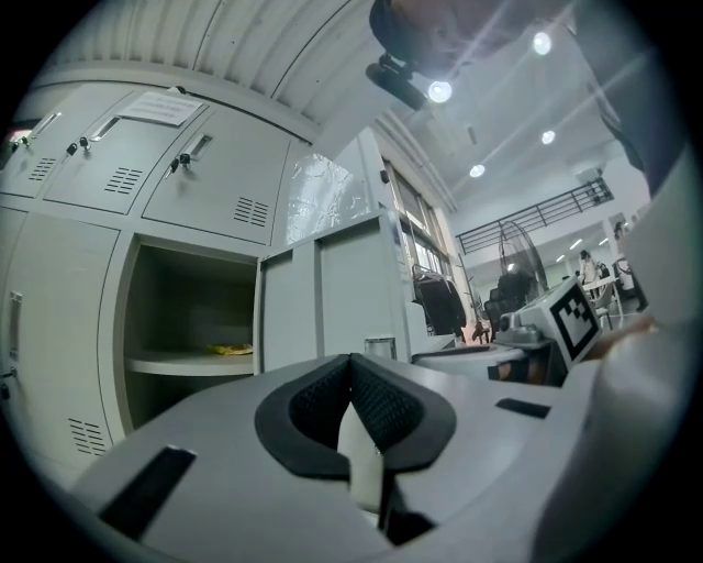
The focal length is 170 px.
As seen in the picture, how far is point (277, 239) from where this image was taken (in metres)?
0.341

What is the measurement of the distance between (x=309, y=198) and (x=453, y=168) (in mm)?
5302

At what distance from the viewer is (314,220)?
0.533m

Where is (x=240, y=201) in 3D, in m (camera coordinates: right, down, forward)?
(-0.232, -0.159, 0.298)

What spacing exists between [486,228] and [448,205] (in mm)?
1510

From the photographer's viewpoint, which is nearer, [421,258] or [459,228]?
[421,258]

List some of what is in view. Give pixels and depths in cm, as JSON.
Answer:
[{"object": "door", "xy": [330, 296], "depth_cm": 21.9}]

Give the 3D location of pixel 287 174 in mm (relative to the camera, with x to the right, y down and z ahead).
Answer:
(-172, -284, 402)

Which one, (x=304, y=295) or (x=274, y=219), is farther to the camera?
(x=274, y=219)

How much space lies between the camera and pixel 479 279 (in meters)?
4.446

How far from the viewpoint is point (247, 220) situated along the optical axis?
0.995ft

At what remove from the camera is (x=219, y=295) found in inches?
20.79

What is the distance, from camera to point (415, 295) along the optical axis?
1701 mm

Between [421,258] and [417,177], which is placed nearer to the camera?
[421,258]

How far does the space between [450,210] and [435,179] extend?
65.37 inches

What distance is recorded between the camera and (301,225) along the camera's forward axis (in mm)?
491

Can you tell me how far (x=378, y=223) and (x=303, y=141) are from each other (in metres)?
1.509

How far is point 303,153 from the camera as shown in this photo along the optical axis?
1.906 ft
